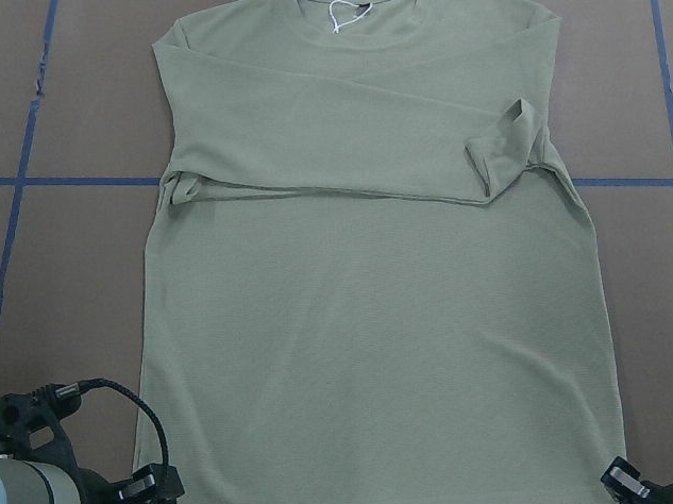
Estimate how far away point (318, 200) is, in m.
0.888
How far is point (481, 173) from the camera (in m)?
0.890
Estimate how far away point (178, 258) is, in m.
0.861
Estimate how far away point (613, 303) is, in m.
0.848
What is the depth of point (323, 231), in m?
0.871
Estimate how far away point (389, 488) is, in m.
0.768
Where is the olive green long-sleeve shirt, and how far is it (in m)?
(420, 328), 0.835 m
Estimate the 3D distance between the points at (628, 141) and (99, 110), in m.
0.664
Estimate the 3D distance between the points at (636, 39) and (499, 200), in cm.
30.8
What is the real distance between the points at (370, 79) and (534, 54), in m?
0.212
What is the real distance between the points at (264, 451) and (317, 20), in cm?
55.8
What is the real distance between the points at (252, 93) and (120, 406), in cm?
41.3
